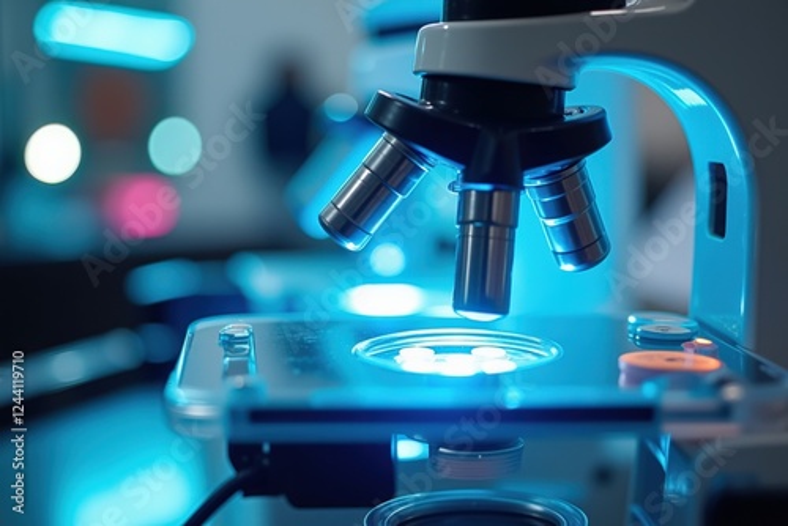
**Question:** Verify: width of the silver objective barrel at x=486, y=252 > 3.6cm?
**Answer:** no

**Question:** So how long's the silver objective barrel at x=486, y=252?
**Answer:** 3.9cm

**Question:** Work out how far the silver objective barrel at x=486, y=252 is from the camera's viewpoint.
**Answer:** 42.3cm

